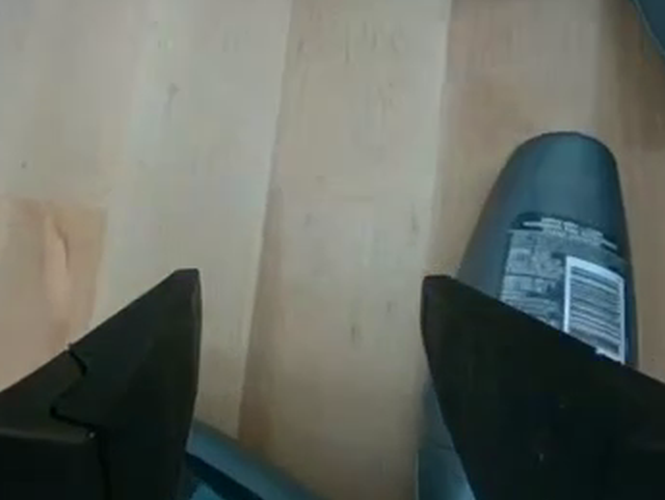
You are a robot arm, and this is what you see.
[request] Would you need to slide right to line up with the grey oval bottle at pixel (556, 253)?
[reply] Yes
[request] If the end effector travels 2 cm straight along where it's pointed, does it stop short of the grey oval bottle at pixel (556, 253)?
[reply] Yes
